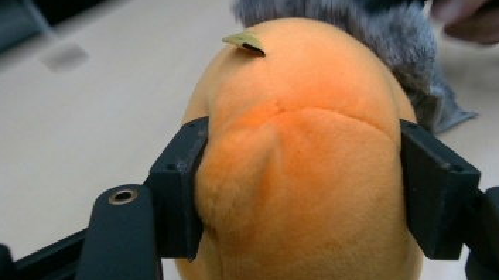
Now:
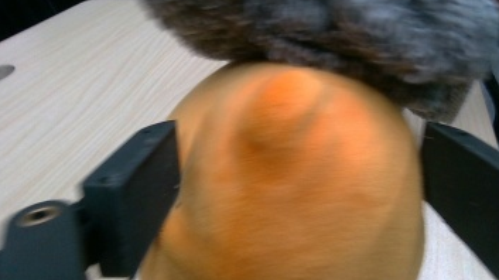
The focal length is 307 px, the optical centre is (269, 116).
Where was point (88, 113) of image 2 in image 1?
[157, 101]
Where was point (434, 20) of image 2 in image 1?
moved
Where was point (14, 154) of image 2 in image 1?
[98, 135]
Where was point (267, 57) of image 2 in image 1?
moved
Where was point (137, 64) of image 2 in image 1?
[197, 55]
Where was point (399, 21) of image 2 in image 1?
moved
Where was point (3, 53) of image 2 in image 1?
[77, 39]
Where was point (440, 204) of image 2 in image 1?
on the gripper
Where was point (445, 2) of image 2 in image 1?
moved
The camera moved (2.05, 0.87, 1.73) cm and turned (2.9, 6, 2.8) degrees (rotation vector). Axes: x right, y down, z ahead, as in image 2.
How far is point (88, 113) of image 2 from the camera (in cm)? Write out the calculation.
Match in image 1: (157, 101)
Lens distortion: small
Without the rotation = (157, 101) rotated by (-2.9, -6, -2.8) degrees = (119, 123)
Parallax in x = 119 - 88 = 31 px
Pixels from centre = 119 - 269 = -150 px
Depth = (focal length * move right - pixels from centre * move ahead) / parallax = (307 * 2.05 - (-150) * 1.73) / 31 = (629.35 - (-259.5)) / 31 = 888.85 / 31 = 28.7 cm
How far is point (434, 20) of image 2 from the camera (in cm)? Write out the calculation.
Match in image 1: it moved, so can't triangulate
Depth: about 8.3 cm
